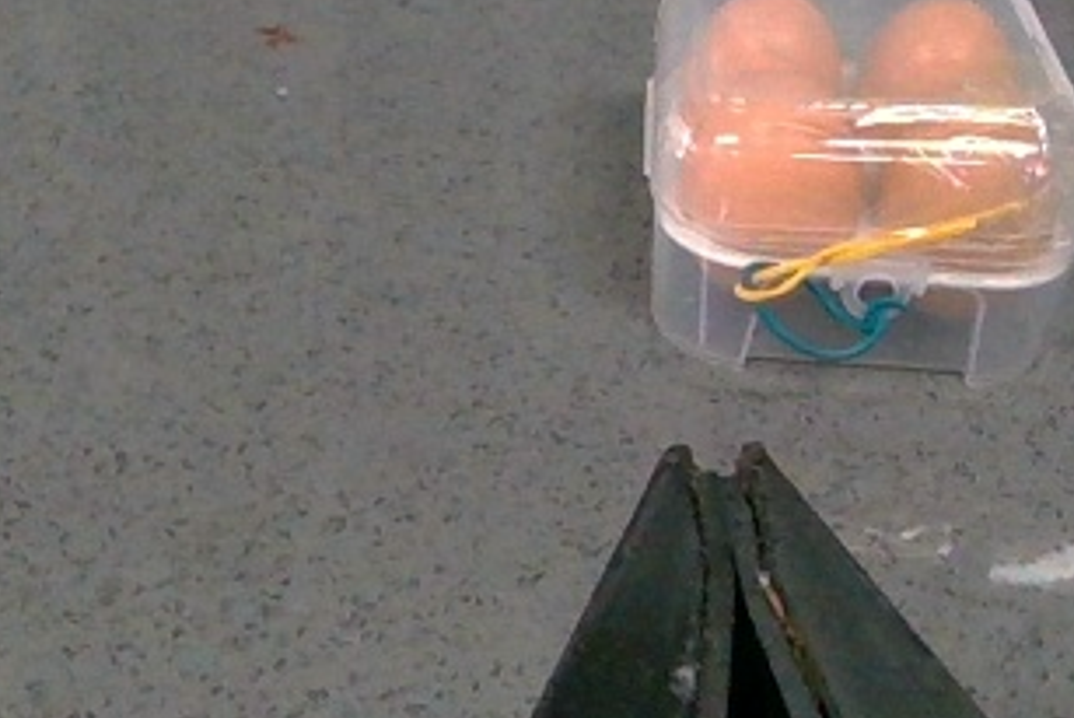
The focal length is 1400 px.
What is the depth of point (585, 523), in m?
0.28
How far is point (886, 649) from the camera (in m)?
0.08
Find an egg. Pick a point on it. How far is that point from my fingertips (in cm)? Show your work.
Where the fingertips would meet: at (690, 498), depth: about 10.2 cm
Egg: at (767, 43), depth: about 34.0 cm
Ahead = object depth - fingertip depth = 34.0 - 10.2 = 23.8 cm
Right of the fingertips: about 4.0 cm
Down from the fingertips: about -6.0 cm
Total distance = sqrt(ahead^2 + right^2 + down^2) = sqrt(23.8^2 + 4.0^2 + (-6.0)^2) = 24.9 cm
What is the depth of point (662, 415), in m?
0.31
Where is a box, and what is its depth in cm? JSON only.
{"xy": [869, 131], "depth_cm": 30.2}
